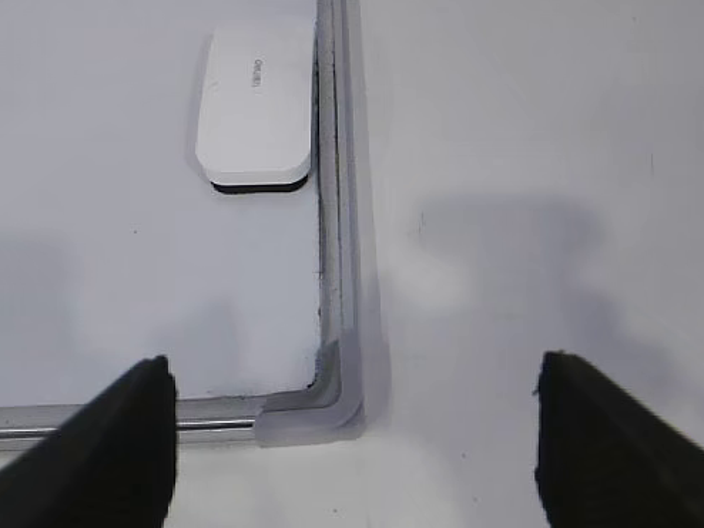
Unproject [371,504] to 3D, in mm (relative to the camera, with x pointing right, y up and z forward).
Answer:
(8, -99, 290)

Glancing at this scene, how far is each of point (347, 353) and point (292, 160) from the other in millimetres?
113

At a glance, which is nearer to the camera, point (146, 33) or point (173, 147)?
point (173, 147)

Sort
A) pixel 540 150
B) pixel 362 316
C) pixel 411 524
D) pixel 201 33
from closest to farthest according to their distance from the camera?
1. pixel 411 524
2. pixel 362 316
3. pixel 540 150
4. pixel 201 33

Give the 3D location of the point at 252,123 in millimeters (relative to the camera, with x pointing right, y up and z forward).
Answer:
(-55, 78, 386)

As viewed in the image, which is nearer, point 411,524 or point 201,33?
point 411,524

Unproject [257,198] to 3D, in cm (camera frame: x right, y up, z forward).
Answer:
(-5.1, 3.5, 37.7)

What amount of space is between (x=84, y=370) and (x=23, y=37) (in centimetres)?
26.3

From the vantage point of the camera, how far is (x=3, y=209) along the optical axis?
1.245ft

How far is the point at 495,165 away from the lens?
0.396m

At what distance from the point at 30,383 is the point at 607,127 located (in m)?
0.338

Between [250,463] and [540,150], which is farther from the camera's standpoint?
[540,150]

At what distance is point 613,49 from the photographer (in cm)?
45.3

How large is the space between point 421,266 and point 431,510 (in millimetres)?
121

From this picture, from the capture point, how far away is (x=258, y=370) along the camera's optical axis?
1.048 feet

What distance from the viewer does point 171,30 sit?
1.532 feet

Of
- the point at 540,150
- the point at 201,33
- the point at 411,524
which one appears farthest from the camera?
the point at 201,33

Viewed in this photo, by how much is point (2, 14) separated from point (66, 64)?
0.078 meters

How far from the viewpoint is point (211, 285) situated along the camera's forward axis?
347 mm

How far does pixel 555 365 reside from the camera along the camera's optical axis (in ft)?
0.364

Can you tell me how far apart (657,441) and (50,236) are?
13.50 inches

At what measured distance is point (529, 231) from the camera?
0.369 metres

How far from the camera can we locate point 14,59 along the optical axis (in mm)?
453
